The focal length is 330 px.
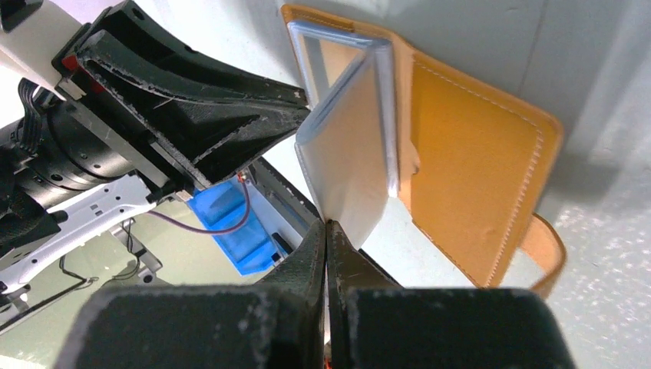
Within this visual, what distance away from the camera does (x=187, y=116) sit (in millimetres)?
188

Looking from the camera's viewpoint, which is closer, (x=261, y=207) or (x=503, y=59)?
(x=503, y=59)

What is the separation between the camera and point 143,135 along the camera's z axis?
186 millimetres

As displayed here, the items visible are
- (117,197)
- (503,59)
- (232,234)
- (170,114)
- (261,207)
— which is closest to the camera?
(503,59)

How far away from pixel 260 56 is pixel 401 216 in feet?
0.530

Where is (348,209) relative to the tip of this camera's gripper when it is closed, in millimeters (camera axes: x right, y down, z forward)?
(11, -6, 11)

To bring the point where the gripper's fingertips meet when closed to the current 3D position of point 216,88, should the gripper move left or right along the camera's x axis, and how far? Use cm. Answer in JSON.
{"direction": "left", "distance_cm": 6.3}

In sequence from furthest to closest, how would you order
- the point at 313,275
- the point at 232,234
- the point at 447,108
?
1. the point at 232,234
2. the point at 447,108
3. the point at 313,275

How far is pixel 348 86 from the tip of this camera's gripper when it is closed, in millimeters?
60

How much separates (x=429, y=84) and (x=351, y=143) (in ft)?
0.129

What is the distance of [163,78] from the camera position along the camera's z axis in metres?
0.170

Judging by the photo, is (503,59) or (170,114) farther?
(170,114)

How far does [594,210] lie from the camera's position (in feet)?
0.364

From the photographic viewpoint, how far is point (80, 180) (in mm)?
202

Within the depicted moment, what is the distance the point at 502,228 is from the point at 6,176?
258mm

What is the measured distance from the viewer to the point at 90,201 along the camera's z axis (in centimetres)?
43.9

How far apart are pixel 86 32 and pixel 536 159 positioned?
0.216m

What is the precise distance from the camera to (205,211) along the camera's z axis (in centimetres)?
77.8

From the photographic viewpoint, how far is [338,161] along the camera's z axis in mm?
137

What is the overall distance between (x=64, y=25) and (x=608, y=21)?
231mm

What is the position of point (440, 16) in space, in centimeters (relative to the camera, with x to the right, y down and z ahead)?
(3.9, -5.9, 11.5)

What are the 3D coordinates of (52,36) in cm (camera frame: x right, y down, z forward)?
(-13.9, -7.5, 16.5)

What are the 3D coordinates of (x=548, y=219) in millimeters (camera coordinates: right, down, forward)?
(87, 13, 129)

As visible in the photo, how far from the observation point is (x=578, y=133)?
101mm

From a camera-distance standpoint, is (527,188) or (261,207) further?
(261,207)

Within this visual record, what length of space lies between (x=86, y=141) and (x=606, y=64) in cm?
23.3

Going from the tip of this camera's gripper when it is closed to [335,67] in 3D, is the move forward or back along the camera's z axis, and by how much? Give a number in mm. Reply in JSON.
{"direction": "forward", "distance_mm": 20}
